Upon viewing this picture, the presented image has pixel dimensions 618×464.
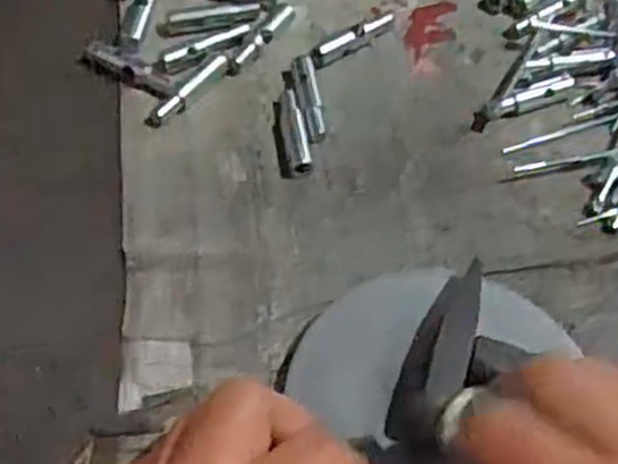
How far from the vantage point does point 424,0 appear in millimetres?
511

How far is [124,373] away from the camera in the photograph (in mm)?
364

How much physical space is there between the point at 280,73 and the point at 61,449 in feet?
0.74

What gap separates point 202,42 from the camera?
1.531 feet

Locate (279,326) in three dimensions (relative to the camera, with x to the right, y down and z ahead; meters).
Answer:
(-0.013, 0.040, 0.378)

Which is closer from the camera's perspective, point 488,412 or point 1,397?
point 488,412

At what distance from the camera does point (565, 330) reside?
1.258 ft

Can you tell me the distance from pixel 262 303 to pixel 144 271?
5.5 centimetres

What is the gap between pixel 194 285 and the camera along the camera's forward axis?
0.39 meters

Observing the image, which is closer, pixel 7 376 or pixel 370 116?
pixel 7 376

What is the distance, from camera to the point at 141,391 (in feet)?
1.18

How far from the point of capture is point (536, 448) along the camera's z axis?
0.27m

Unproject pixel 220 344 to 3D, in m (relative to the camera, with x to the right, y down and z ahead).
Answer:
(-0.037, 0.047, 0.374)

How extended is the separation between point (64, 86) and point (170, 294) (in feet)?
0.46

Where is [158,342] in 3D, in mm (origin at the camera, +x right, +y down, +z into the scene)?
(-64, 46, 374)

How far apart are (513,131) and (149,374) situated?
222 millimetres

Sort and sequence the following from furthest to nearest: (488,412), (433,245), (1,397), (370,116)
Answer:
1. (370,116)
2. (433,245)
3. (1,397)
4. (488,412)

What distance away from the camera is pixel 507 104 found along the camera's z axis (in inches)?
17.87

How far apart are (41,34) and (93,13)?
0.03 meters

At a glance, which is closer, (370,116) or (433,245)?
(433,245)

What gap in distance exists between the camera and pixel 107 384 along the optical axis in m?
0.36

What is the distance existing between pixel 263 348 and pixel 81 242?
10.0cm

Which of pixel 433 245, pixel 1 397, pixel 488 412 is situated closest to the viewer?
pixel 488 412
